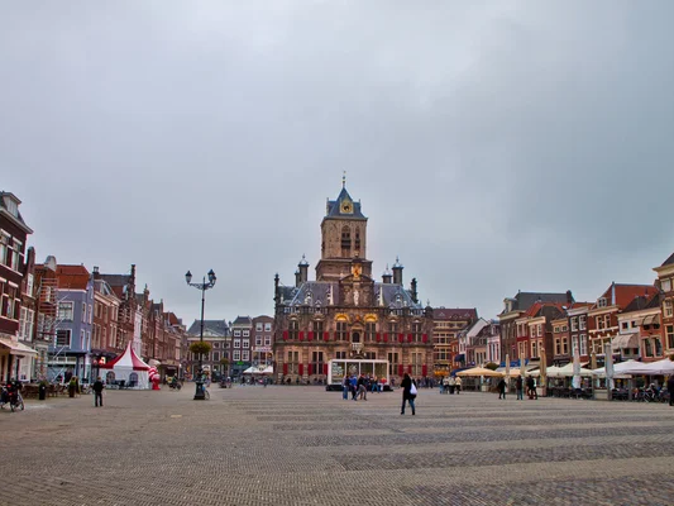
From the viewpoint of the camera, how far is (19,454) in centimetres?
1234

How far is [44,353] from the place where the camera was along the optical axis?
51300 millimetres

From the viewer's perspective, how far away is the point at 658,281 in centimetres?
5680

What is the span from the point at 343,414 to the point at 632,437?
11789 mm

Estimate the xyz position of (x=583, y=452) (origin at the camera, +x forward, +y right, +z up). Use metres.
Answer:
(12.99, 4.92, -3.98)

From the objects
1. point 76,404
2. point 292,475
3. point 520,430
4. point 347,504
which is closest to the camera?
point 347,504

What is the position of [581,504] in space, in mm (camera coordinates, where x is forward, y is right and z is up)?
(8188, 3073, -3162)

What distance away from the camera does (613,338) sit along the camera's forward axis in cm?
6310

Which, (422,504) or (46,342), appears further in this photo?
(46,342)

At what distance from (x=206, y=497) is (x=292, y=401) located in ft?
93.6

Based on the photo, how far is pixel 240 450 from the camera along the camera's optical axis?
526 inches

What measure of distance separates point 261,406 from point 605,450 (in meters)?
20.4

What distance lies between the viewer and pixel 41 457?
1206 centimetres

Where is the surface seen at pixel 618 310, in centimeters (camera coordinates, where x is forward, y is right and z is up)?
(6373, 2762, -564)

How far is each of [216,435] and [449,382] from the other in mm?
44458

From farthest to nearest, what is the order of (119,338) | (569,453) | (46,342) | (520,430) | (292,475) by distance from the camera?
1. (119,338)
2. (46,342)
3. (520,430)
4. (569,453)
5. (292,475)

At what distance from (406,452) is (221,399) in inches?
1150

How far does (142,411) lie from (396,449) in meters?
15.8

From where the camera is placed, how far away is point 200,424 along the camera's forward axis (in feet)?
66.0

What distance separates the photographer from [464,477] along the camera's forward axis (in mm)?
10120

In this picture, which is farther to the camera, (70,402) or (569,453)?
(70,402)

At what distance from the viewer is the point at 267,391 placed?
199ft

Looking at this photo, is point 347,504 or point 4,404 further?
point 4,404
